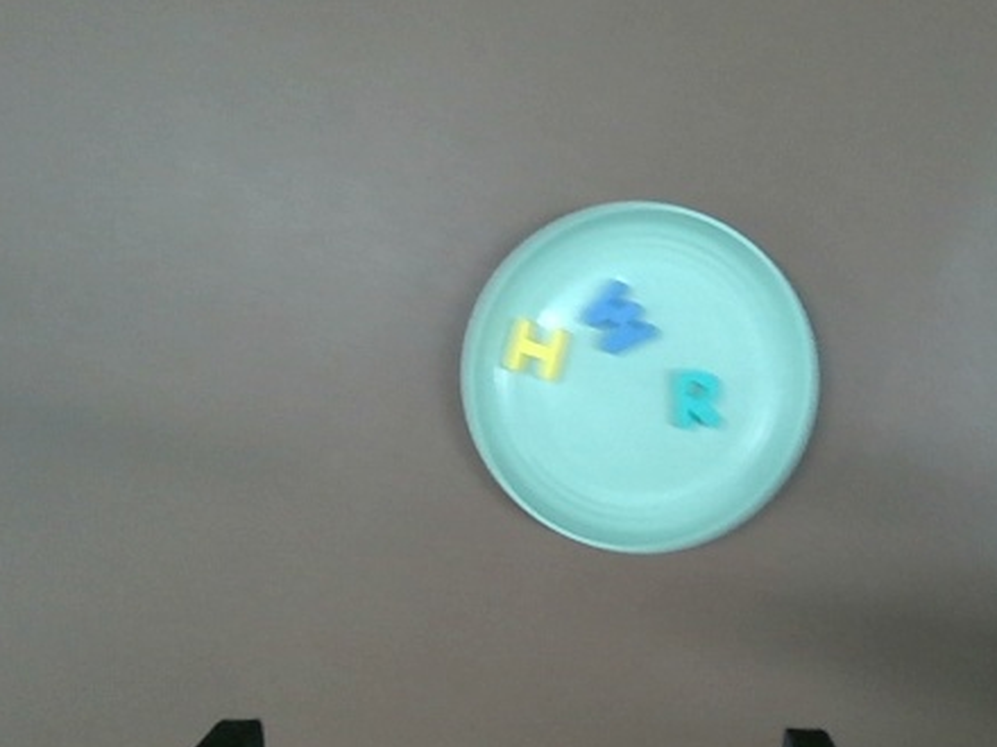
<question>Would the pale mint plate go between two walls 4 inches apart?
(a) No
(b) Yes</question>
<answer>a</answer>
